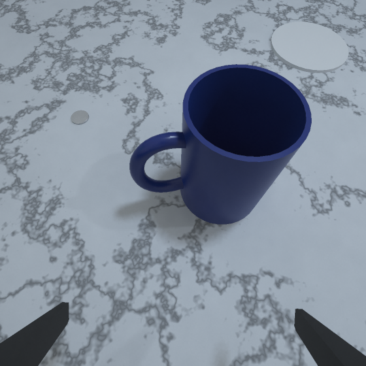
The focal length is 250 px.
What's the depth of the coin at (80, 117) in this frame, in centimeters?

25.9 cm.

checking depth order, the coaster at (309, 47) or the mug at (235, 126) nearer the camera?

The mug.

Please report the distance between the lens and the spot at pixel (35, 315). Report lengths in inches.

7.0 in.

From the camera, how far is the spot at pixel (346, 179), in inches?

9.2 in.

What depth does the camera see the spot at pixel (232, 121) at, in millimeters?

196 mm.

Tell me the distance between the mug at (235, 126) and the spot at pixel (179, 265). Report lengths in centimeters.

11.9 cm.

